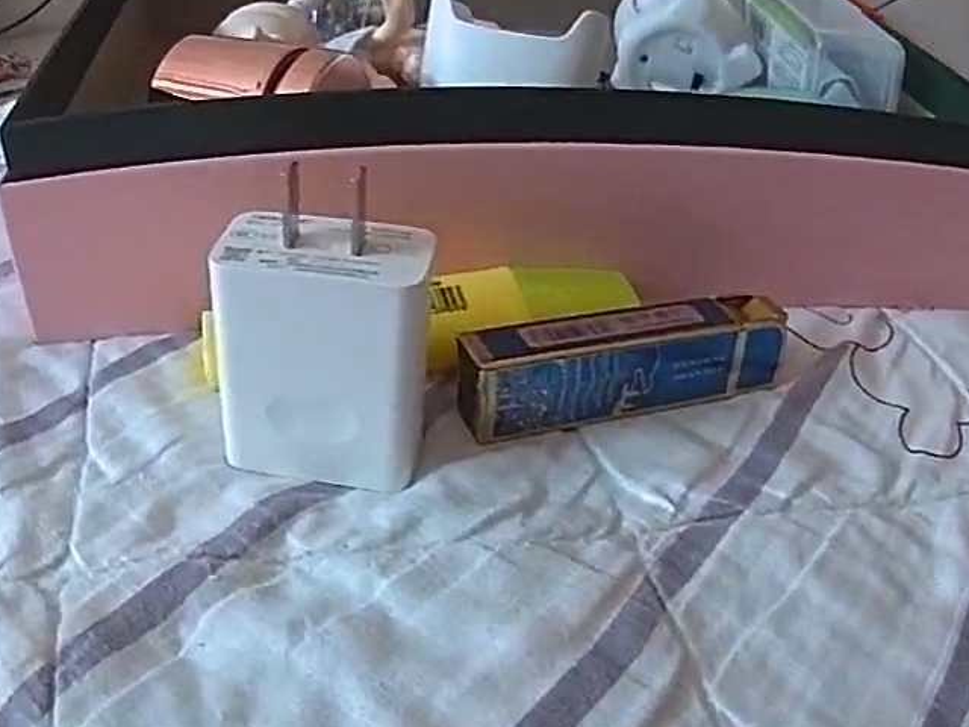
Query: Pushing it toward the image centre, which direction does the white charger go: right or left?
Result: Right
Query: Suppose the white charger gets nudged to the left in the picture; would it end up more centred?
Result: No
